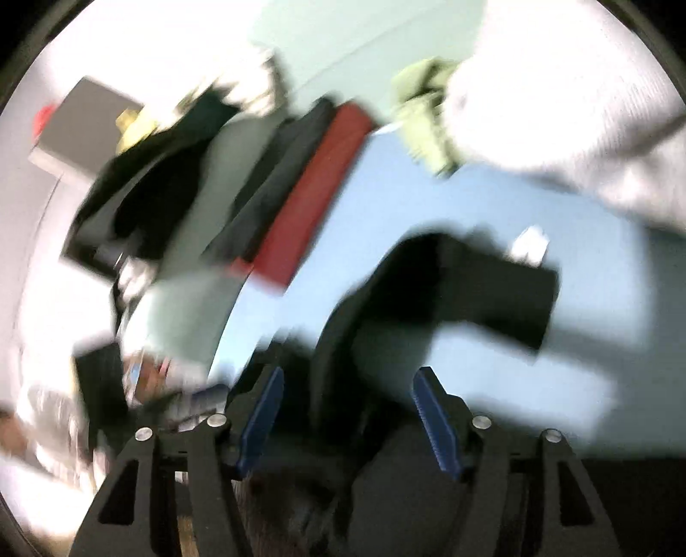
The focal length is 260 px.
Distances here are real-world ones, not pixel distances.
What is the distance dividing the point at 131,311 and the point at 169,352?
0.388 feet

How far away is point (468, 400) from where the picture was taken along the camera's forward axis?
0.141 metres

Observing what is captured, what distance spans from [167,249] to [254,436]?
0.467m

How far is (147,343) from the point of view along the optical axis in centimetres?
42.1

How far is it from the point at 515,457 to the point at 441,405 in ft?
0.111

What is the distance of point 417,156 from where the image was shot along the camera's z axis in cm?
26.1

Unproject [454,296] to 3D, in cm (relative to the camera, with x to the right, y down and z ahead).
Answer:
(7.8, 0.2, 17.5)

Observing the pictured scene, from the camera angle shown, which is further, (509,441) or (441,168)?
(441,168)

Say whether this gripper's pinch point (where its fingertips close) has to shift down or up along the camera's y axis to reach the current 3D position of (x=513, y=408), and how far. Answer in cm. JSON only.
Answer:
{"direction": "down", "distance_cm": 3.0}

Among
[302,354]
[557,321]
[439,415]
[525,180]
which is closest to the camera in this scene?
[439,415]

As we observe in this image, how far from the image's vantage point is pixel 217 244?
34.0 centimetres

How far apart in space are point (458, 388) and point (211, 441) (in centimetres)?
14.4

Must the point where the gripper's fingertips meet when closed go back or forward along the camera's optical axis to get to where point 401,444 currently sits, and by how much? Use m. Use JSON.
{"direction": "forward", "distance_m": 0.031}

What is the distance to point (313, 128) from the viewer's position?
0.330 metres

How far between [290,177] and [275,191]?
2.9cm

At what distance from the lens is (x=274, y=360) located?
270 mm

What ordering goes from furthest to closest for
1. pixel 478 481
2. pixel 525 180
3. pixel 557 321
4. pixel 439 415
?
pixel 525 180, pixel 557 321, pixel 439 415, pixel 478 481

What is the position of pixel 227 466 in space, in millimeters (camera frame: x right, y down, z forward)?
(-33, 49, 57)

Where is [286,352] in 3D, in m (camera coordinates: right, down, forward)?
(-0.062, 0.065, 0.277)

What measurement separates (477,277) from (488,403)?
83 millimetres

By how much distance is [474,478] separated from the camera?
0.050 meters

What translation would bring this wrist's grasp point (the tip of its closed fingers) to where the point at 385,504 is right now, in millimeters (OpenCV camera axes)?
(29, 116, 14)

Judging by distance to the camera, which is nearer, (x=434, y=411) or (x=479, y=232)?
(x=434, y=411)

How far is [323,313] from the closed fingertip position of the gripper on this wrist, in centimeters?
15.1

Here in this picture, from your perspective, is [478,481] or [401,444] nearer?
[478,481]

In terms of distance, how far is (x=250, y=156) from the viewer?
43.5 centimetres

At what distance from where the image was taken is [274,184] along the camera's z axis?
1.111 feet
